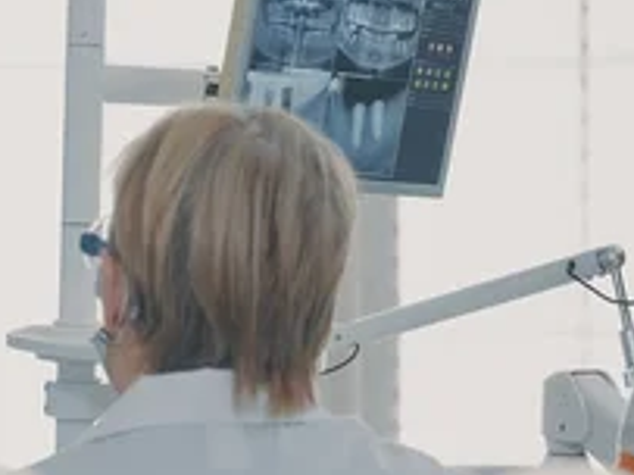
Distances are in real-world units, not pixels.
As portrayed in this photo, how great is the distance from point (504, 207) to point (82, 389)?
155cm

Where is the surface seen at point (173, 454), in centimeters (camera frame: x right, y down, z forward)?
(-8, 12, 109)

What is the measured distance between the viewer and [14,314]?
3396mm

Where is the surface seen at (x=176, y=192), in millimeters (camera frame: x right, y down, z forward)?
(-82, -26, 1130)

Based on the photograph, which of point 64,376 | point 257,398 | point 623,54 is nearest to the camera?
point 257,398

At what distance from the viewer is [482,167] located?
3.37 metres

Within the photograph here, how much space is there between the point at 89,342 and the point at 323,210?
77 cm

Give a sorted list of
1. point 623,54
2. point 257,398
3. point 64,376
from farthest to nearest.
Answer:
point 623,54, point 64,376, point 257,398

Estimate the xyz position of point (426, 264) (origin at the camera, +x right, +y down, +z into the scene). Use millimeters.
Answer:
(188, 46, 3370)

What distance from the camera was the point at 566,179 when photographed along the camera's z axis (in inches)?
133

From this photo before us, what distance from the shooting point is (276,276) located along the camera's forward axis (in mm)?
1145

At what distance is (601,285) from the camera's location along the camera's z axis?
3.40m

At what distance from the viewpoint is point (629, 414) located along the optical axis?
1.80m

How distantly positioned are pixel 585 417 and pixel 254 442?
0.87 m

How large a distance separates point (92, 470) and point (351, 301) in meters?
2.23

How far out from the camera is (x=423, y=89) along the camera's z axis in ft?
6.96

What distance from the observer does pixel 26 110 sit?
3.39 meters

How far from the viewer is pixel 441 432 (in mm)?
3385

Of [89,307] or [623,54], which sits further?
[623,54]

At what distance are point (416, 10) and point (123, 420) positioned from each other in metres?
1.06

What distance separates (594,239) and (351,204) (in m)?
2.22

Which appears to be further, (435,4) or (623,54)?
(623,54)

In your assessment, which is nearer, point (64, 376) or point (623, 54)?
point (64, 376)
